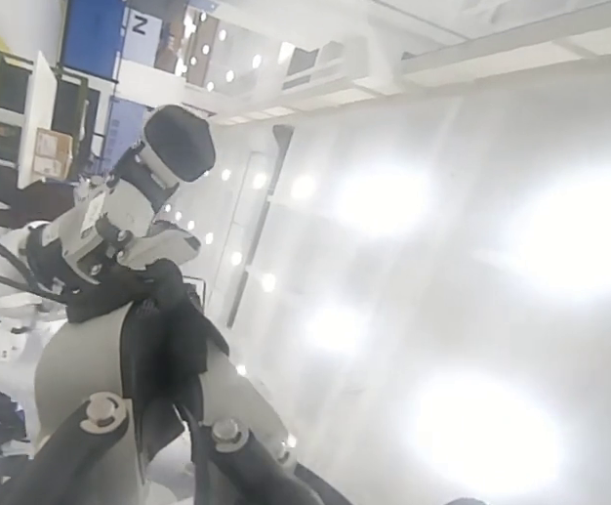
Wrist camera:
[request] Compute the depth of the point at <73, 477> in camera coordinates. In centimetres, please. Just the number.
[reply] 7
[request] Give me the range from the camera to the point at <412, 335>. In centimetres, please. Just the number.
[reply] 469
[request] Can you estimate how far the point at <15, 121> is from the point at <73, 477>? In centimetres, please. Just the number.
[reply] 228
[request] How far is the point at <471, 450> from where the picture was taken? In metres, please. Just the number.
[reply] 4.05
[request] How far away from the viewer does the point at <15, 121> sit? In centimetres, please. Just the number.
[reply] 182
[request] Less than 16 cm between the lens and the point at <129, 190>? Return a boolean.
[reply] False
